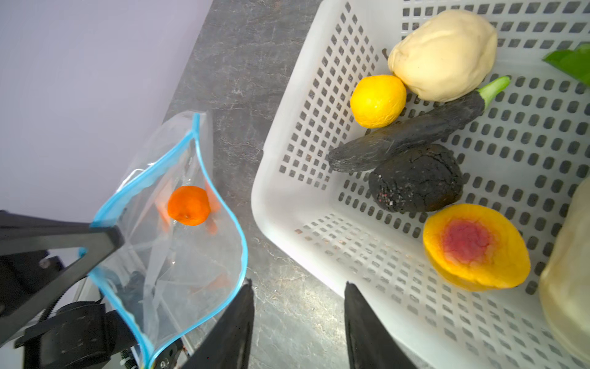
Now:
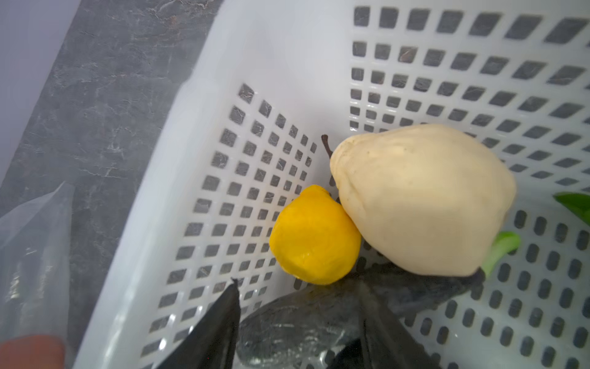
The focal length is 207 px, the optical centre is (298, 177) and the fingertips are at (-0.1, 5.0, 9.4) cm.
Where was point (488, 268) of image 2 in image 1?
[486, 98]
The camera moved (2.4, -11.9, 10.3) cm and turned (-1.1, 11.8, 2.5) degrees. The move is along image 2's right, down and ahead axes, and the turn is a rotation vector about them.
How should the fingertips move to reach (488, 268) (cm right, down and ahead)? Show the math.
Same point in image 1: (486, 98)
Lens distortion: small, but non-square pixels can throw off triangulation
Depth: about 10.7 cm
Right of the camera: about 9.8 cm
Down from the camera: about 4.4 cm
From the fingertips = (right, down, depth) - fingertips = (9.8, 4.4, 10.7) - (-0.1, 5.0, 9.4) = (9.9, -0.6, 1.3) cm
Between the fingers? no
